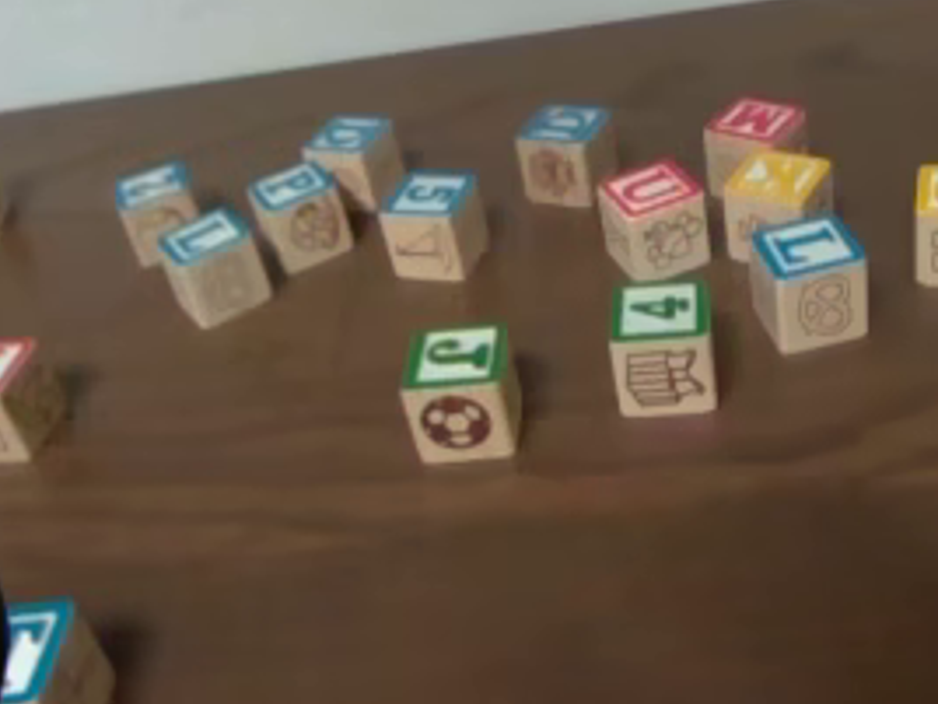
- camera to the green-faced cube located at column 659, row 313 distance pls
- 34.9 centimeters.
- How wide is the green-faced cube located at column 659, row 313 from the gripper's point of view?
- 3.0 centimeters.
